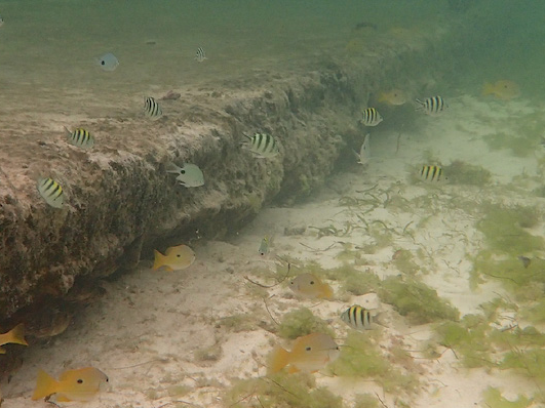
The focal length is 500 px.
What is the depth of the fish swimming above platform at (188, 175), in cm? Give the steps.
Opposite edges: (167, 172), (202, 172)
Physical size ≈ 34.4 cm
Apparent size = 202 - 167 = 35 px
Depth = focal length · physical size / apparent size = 500 · 34.4 / 35 = 491.4 cm
